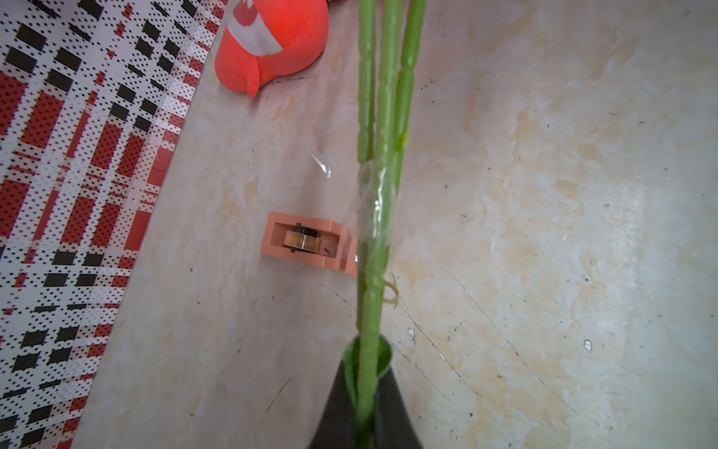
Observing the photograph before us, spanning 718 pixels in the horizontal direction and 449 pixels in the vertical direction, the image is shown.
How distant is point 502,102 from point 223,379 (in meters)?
0.440

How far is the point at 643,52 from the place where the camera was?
0.746 feet

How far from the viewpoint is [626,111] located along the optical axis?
0.731 ft

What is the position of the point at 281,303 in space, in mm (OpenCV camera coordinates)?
(-100, 92, 306)

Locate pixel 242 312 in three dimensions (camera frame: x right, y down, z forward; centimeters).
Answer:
(-15.5, 10.9, 32.3)

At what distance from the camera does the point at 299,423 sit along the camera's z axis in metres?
0.269

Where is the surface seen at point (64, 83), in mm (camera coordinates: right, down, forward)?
(-409, -177, 344)

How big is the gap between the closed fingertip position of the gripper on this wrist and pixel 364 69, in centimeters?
9.4

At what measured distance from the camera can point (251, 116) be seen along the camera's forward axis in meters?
0.390

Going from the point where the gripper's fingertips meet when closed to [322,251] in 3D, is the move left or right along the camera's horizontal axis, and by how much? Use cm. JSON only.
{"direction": "left", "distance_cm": 4.0}

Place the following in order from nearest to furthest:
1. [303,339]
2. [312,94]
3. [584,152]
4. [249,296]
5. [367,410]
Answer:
[367,410]
[584,152]
[303,339]
[249,296]
[312,94]

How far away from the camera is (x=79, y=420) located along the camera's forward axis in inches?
15.36

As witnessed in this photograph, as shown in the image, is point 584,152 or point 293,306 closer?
point 584,152

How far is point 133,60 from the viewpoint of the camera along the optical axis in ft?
1.337

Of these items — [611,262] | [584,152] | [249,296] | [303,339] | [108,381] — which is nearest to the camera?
[611,262]

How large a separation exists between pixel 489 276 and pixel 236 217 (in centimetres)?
32.8

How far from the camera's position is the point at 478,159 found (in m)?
0.259

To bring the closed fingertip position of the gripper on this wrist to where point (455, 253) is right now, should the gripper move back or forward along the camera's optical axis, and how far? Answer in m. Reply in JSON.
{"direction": "forward", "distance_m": 0.153}

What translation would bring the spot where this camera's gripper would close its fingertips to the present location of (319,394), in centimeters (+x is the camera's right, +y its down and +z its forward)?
(-4.6, 12.1, 17.2)

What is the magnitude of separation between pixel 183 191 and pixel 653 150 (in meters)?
0.574

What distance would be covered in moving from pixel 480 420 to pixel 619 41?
347mm

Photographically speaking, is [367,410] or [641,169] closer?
[367,410]

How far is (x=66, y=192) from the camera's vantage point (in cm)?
36.6

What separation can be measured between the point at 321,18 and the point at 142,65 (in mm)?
337

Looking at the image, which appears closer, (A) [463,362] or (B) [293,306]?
(A) [463,362]

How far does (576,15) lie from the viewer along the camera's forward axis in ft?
0.833
